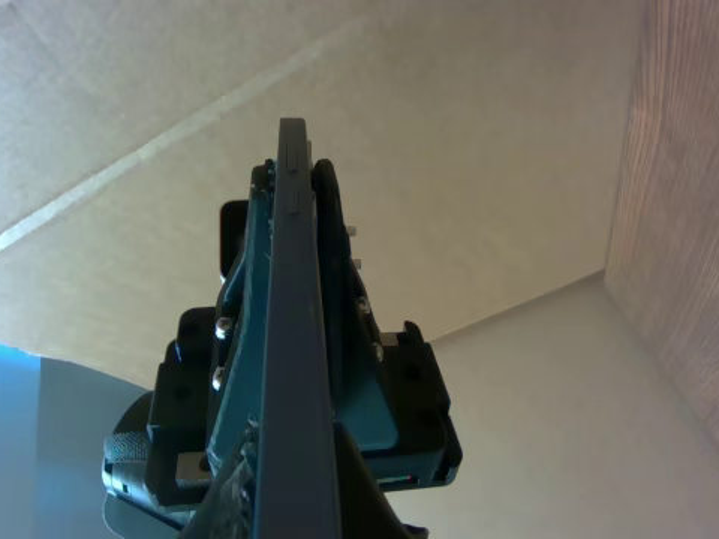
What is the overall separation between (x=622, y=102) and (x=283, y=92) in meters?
0.371

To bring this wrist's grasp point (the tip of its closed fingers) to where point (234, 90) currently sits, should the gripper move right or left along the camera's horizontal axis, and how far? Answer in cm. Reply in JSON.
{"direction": "left", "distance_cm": 9.2}

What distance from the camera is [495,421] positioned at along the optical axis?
916 millimetres

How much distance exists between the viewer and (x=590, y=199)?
69.7 cm

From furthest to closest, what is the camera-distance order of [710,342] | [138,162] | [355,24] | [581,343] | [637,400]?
[581,343], [637,400], [710,342], [138,162], [355,24]

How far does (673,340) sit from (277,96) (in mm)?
693

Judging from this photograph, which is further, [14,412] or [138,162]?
[14,412]

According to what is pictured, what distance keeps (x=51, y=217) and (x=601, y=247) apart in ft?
2.620

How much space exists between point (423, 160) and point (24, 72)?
1.207ft

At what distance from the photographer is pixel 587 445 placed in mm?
851

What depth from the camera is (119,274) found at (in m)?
0.519

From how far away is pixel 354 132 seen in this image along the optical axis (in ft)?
1.519

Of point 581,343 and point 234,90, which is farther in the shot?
point 581,343

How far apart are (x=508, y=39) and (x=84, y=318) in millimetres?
547

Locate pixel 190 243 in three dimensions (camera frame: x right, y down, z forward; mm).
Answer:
(-184, -29, 515)

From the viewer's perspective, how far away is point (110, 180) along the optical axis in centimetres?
41.2

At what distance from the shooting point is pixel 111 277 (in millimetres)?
517

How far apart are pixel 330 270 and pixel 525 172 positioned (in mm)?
530

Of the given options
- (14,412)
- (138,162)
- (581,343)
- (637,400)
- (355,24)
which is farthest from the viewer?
(14,412)

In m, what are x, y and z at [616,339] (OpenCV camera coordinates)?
(0.459, 0.126, 0.921)

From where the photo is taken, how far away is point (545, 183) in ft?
2.076

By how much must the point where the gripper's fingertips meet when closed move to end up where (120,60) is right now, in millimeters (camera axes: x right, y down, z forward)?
(-163, -186, 239)

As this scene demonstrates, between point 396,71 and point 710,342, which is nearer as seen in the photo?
point 396,71

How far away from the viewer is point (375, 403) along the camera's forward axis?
13.8cm

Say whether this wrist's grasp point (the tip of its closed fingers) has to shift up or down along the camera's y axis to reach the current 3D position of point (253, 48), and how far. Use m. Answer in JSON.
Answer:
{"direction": "up", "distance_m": 0.202}

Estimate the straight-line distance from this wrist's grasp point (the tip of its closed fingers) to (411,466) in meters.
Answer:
0.070

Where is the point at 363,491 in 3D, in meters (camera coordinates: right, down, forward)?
(0.000, 0.029, 0.065)
